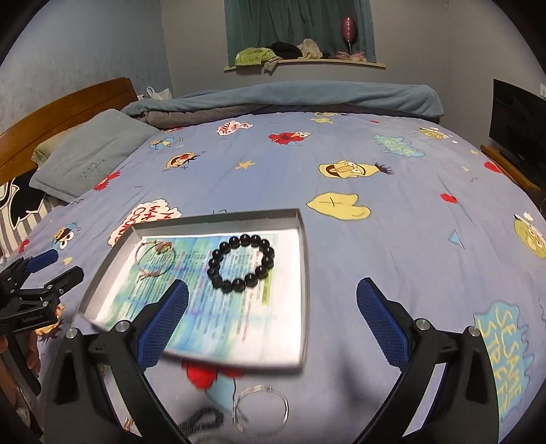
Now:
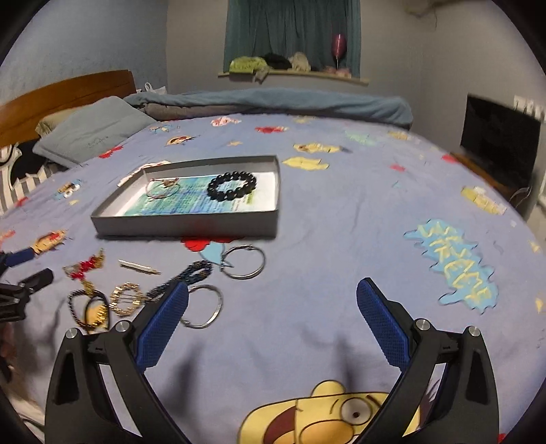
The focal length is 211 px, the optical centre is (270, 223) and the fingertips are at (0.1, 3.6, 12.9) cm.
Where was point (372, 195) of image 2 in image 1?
[428, 270]
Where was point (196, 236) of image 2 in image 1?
[200, 361]
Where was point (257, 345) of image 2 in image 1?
out of view
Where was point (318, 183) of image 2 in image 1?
[358, 253]
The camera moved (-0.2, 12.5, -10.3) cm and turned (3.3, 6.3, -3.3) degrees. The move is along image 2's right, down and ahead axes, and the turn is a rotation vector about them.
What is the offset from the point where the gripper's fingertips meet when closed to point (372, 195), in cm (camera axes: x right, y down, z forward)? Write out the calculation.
Same point in image 1: (428, 270)
Lens distortion: too large to triangulate
Depth by eye ~ 31.7 cm
Right of the camera ~ 16.9 cm
Down from the camera ~ -4.7 cm
Offset = (right, down, depth) - fingertips = (16.9, -4.7, 31.7) - (0.1, 3.6, 12.9) = (16.8, -8.3, 18.8) cm
Would the fingertips close on that exact spot? no
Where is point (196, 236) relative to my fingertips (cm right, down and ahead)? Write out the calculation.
Same point in image 1: (200, 361)
Lens distortion: too large to triangulate
Depth by eye ~ 24.8 cm
Right of the camera ~ -9.1 cm
Down from the camera ~ 1.6 cm
Offset = (right, down, depth) - fingertips = (-9.1, 1.6, 24.8) - (0.1, 3.6, 12.9) = (-9.2, -2.0, 11.9) cm
Would the fingertips close on that exact spot? no
